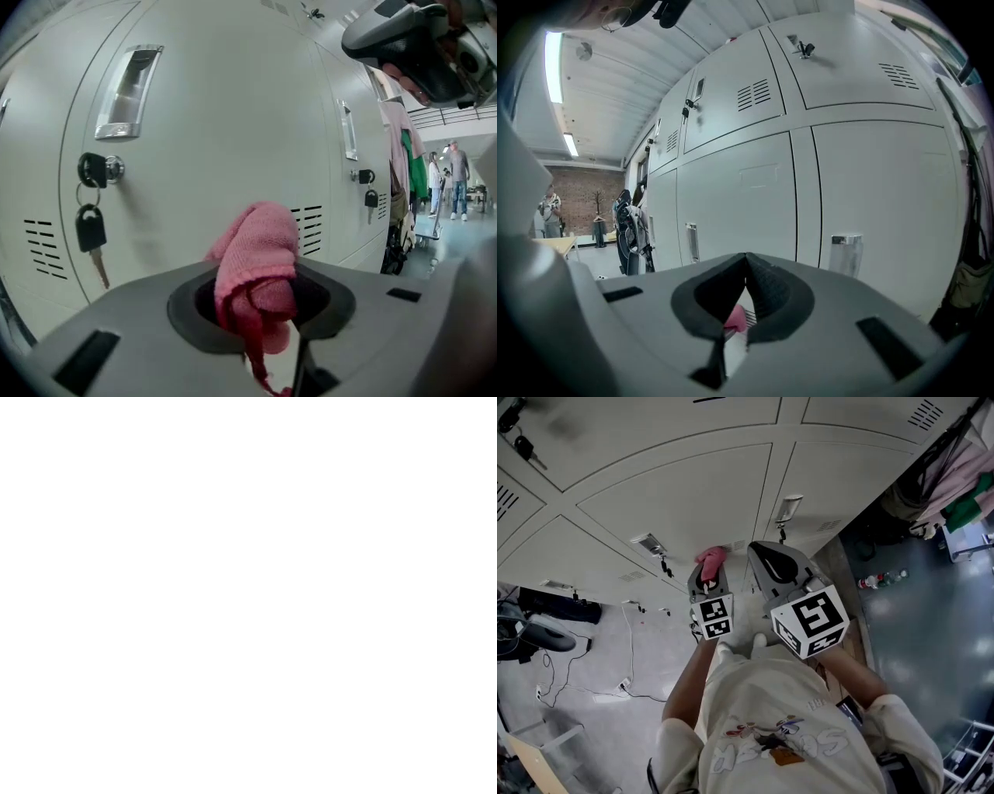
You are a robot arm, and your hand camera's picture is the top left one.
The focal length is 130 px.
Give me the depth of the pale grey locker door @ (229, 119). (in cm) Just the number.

10.3

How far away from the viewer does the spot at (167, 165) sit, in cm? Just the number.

9.0

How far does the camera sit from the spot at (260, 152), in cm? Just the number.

11.5

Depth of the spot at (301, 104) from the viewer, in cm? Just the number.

13.0

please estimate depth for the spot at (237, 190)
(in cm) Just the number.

11.0

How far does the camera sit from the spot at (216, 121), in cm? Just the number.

10.0

